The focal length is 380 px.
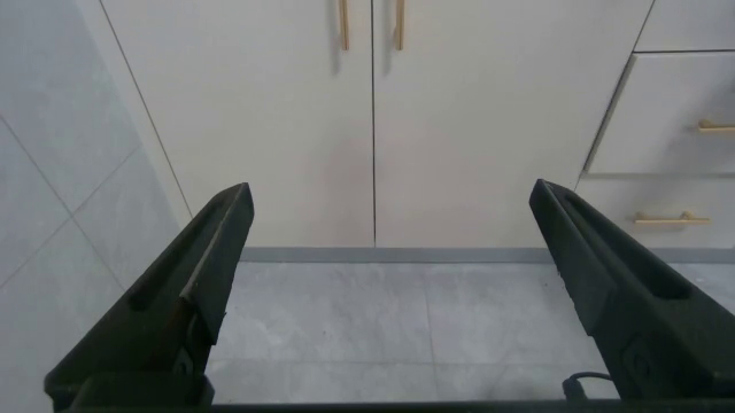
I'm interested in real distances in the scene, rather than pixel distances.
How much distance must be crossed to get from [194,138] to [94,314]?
0.349 m

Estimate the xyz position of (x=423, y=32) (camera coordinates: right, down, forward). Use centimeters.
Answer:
(9.0, -28.2, 59.0)

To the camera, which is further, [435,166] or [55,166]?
[435,166]

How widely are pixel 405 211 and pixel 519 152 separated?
266 millimetres

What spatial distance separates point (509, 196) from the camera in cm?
80.4

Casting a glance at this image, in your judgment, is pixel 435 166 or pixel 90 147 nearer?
pixel 90 147

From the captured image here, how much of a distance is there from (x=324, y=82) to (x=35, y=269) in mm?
504

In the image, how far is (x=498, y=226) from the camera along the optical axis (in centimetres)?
86.5

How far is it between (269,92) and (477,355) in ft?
2.270

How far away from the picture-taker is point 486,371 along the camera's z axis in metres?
0.802

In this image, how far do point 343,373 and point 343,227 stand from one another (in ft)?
1.046

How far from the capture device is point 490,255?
3.292 feet

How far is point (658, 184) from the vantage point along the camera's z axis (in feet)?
2.579

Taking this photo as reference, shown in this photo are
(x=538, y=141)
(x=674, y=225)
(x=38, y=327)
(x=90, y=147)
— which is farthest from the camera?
(x=674, y=225)

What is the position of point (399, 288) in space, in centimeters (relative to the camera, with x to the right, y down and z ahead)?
(8.5, 19.9, 97.0)

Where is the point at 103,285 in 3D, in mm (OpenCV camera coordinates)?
(-444, 125, 632)

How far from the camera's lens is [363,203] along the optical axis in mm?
830

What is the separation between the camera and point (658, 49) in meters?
0.599

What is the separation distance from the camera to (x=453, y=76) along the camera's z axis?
2.083 feet

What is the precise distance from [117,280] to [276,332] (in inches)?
14.04

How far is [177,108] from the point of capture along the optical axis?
68.1 cm

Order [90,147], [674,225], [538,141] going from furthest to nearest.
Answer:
[674,225] → [538,141] → [90,147]

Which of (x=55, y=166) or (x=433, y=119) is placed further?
(x=433, y=119)
